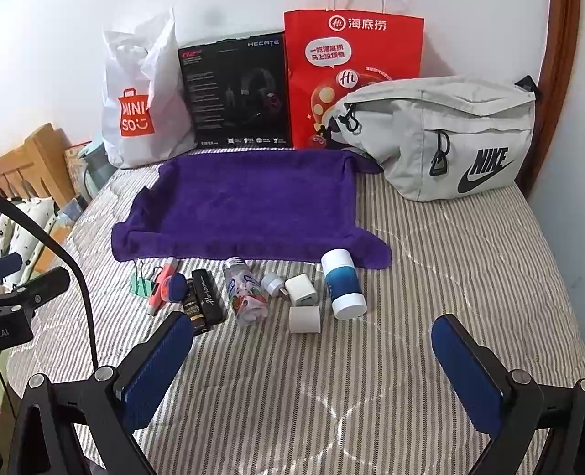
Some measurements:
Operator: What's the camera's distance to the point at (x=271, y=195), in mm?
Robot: 443 millimetres
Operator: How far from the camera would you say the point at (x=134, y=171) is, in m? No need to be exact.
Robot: 0.57 metres
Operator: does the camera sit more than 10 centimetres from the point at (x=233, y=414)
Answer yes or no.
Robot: yes
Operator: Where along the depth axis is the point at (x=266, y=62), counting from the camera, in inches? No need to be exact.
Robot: 17 inches
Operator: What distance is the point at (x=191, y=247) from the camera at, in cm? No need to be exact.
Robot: 36 centimetres
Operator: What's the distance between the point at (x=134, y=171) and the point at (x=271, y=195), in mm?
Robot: 370 millimetres
